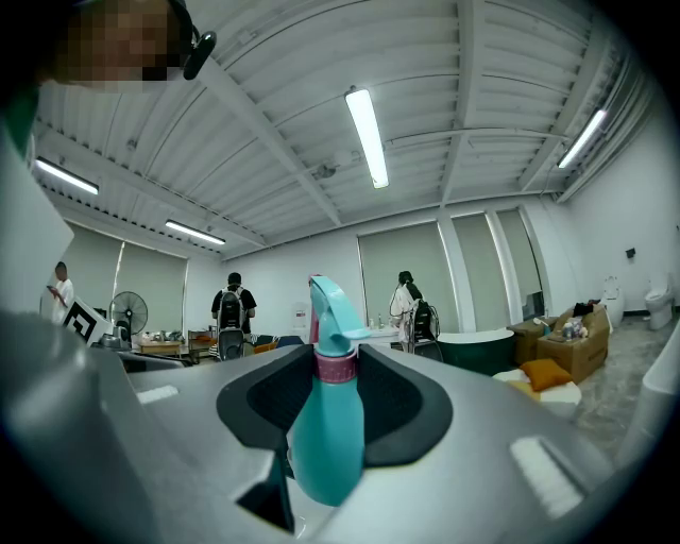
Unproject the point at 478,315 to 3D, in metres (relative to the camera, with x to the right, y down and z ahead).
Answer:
(2.185, 0.749, 1.970)

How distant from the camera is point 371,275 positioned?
9.260ft

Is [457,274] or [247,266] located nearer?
[457,274]

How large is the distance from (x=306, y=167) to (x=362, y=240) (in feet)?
5.49

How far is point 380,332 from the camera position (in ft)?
7.01

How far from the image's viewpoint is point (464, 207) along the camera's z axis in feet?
7.66

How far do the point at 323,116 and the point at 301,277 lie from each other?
267.8 cm

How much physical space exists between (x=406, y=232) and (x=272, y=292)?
3.00 m

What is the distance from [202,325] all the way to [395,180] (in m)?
5.38

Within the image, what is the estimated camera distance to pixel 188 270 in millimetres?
3357

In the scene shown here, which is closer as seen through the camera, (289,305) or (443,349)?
(443,349)

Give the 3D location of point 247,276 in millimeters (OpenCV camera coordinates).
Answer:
(-2296, 258, 3788)

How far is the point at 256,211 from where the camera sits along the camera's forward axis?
2.54 meters

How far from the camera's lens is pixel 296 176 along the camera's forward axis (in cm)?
173.9

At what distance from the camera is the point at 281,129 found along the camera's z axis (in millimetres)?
1269

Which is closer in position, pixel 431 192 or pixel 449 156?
pixel 449 156

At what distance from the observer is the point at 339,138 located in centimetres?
145.7
